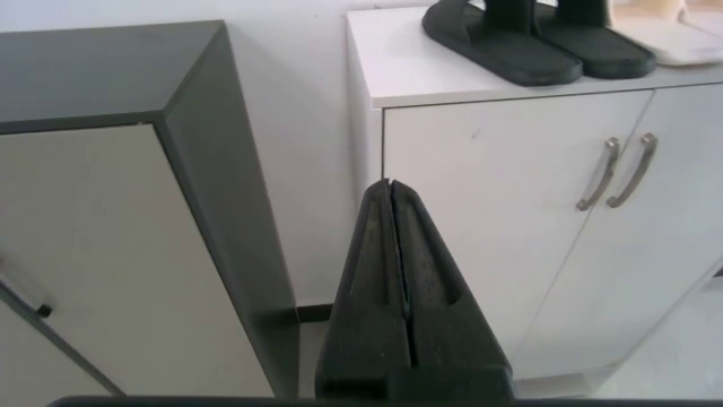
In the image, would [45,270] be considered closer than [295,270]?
Yes

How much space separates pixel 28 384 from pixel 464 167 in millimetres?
830

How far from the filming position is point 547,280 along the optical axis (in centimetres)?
58.1

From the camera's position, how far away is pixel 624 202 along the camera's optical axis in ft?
1.565

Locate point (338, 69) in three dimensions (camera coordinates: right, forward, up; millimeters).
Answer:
(-38, 627, 241)

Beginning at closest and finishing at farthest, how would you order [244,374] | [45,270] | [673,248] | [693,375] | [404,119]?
1. [404,119]
2. [45,270]
3. [673,248]
4. [244,374]
5. [693,375]

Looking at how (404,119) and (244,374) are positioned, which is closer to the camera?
(404,119)

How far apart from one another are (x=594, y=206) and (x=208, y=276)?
51.0cm

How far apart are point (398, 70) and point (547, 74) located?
0.139m

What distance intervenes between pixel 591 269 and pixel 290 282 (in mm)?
726

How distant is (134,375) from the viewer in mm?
670

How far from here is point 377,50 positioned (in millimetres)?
420

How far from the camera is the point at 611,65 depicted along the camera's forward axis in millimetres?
344

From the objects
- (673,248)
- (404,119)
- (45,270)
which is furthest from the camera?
(673,248)

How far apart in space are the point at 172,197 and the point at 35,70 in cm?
21.6

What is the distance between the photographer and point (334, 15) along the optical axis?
1.868 feet

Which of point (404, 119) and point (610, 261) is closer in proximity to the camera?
point (404, 119)

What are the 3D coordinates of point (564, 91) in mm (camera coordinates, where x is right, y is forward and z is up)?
(193, 347, 114)

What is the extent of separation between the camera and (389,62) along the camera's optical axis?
389mm

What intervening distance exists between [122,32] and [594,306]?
873 mm

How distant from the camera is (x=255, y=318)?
0.617 m

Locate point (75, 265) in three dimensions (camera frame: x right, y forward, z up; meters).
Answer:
(-0.349, 0.446, -0.066)

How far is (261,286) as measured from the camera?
2.203ft
